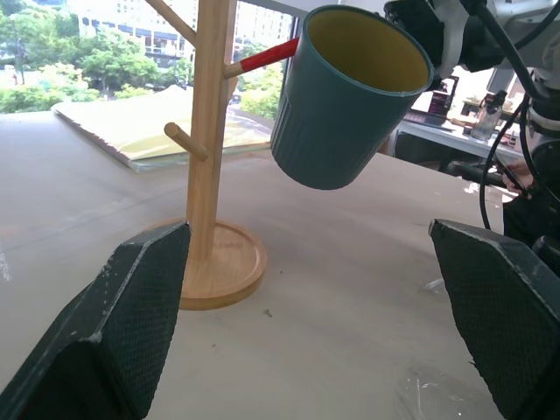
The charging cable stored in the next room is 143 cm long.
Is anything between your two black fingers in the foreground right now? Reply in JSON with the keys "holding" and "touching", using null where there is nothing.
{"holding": null, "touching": null}

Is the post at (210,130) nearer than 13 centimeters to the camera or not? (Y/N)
N.

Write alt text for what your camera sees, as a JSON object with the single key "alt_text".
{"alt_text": "A teal cup with a yellowish inside beside a red-tipped peg on a wooden stand, seen between two black gripper fingers, with a bright window behind."}

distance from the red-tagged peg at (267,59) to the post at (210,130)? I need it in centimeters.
5.9

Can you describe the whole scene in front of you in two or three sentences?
A wooden stand with a round base and several pegs is on a pale tabletop, and a teal cup is tilted at its red-tipped peg. Another robot arm with dark cables is at the upper right, next to the cup. Behind the table, a large window shows green trees and a building.

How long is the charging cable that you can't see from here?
143 cm

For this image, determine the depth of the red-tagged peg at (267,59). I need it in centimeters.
22.1

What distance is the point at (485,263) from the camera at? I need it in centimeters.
7.5

